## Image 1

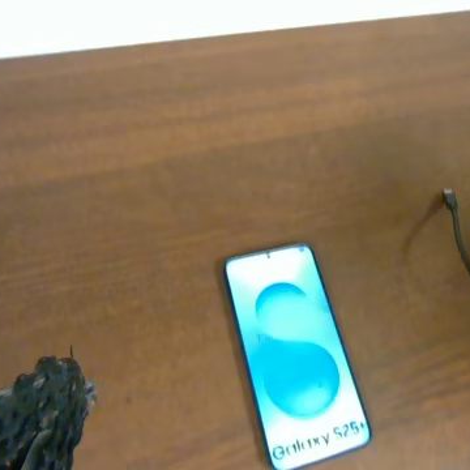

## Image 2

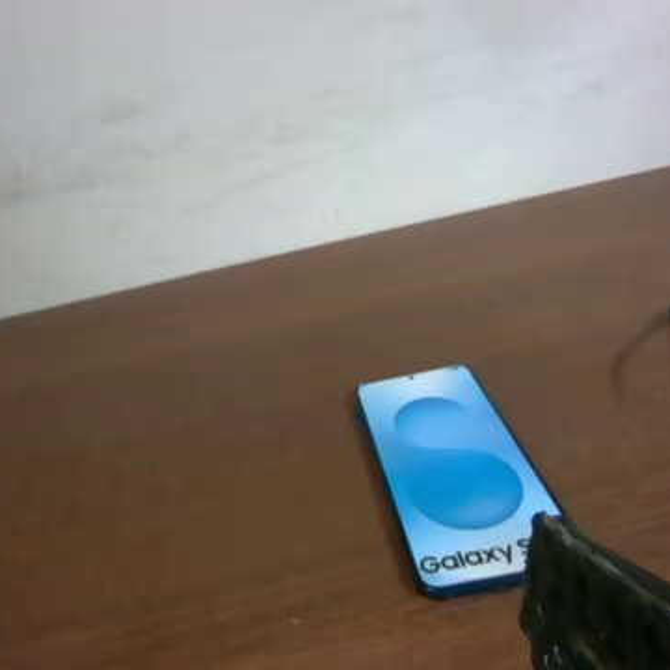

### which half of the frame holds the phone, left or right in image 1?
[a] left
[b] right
[b] right

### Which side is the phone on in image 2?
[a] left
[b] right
[b] right

